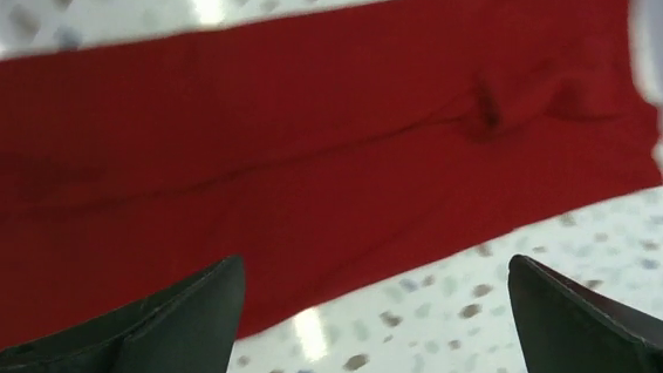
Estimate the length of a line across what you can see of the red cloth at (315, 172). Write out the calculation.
Actual size: about 23.2 cm
Edges: (286, 18), (338, 295)
Apparent size = sqrt((338 - 286)^2 + (295 - 18)^2) = 282 px
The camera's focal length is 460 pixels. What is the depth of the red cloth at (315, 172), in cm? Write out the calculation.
Depth = focal length * actual size / apparent size = 460 * 23.2 / 282 = 37.8 cm
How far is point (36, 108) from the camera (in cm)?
31.3
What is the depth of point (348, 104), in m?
0.389
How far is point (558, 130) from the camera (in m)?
0.471
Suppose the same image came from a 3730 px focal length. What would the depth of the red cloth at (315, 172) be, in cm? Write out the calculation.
Depth = focal length * actual size / apparent size = 3730 * 23.2 / 282 = 306.9 cm
